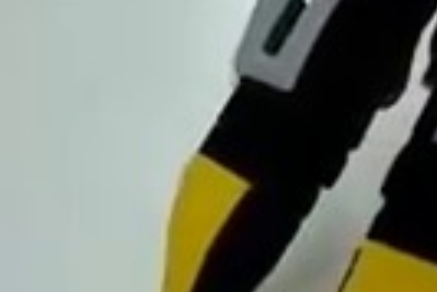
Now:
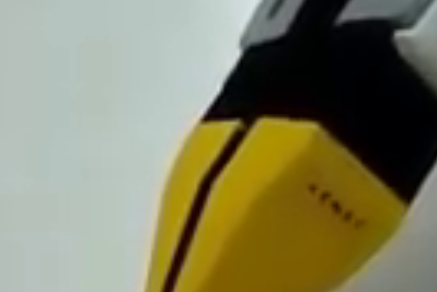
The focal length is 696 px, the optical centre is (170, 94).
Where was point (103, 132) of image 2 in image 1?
[108, 123]
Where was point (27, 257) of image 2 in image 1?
[39, 250]
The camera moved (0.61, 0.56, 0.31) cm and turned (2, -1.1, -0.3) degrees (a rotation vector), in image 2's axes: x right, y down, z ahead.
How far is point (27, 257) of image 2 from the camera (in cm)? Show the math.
In image 1: (39, 250)
Lens distortion: too large to triangulate
Depth by eye ~ 19.5 cm
